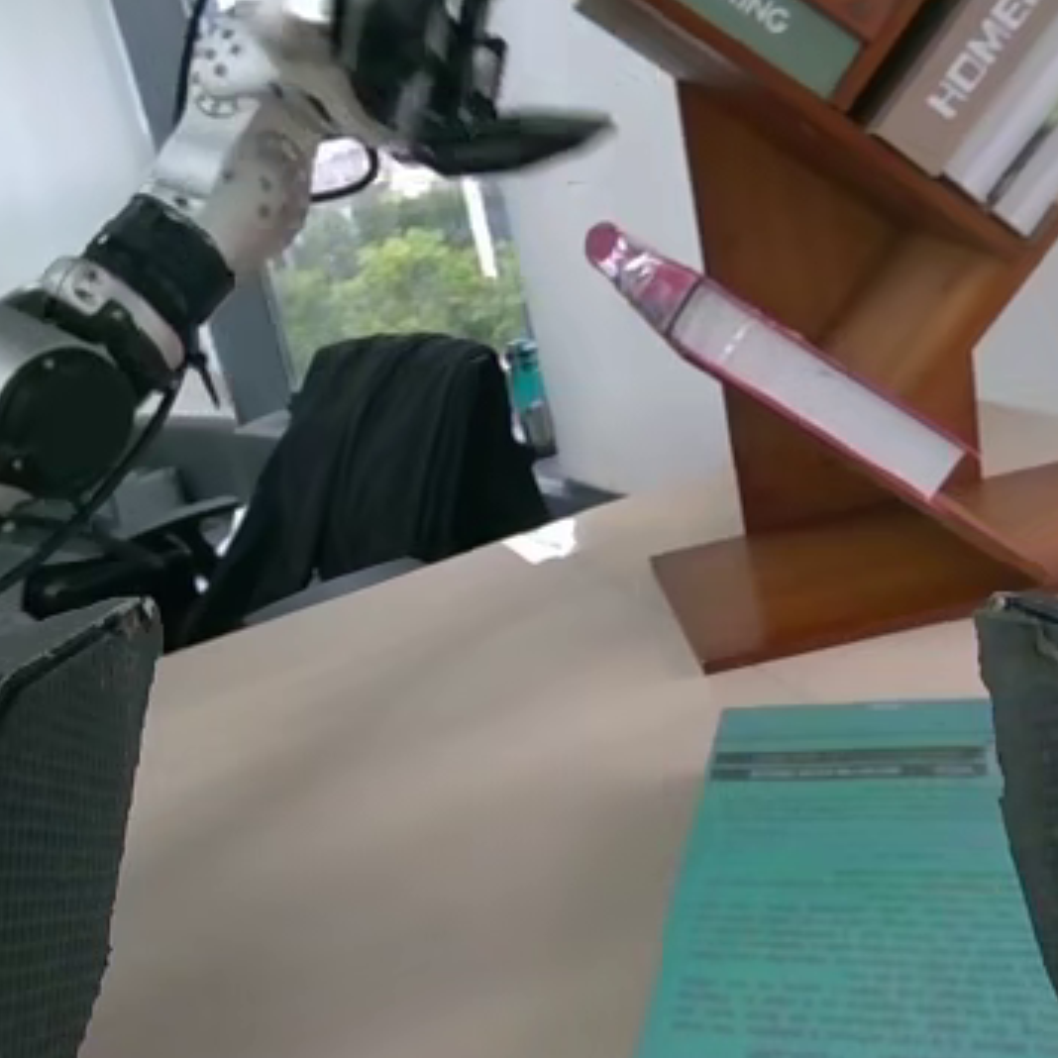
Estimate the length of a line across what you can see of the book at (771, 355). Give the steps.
Real span ~ 3.1 cm
Edges: (748, 393), (788, 330)
Apparent span = sqrt((788 - 748)**2 + (393 - 330)**2) = 75 px
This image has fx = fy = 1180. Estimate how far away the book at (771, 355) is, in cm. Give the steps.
Distance from the camera = focal length * real span / apparent span = 1180 * 3.1 / 75 = 48.8 cm
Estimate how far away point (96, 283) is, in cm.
48.5
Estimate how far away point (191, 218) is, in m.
0.504
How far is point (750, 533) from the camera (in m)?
0.735
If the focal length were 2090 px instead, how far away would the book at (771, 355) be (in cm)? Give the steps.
Distance from the camera = focal length * real span / apparent span = 2090 * 3.1 / 75 = 86.4 cm
